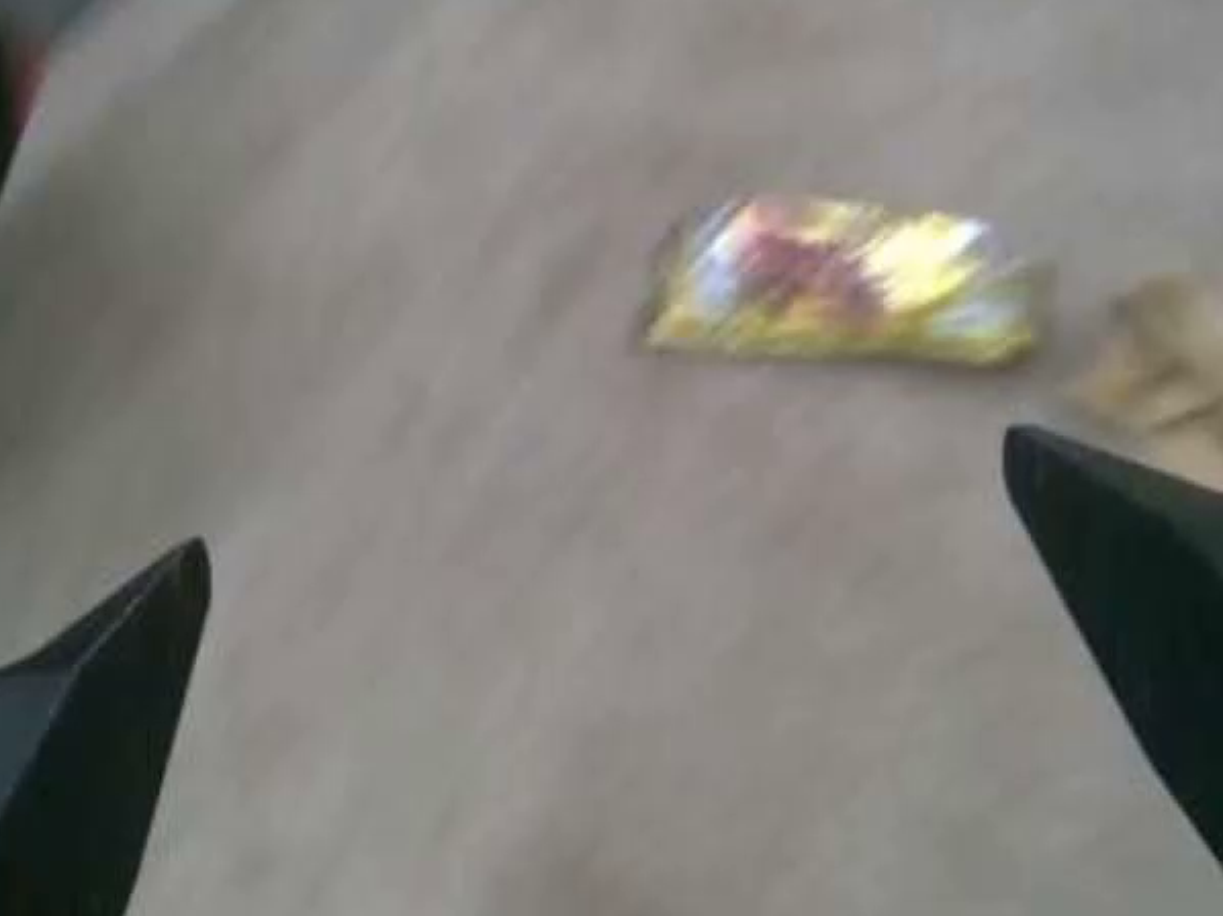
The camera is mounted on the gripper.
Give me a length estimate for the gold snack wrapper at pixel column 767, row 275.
It comes to about 7.8 in.
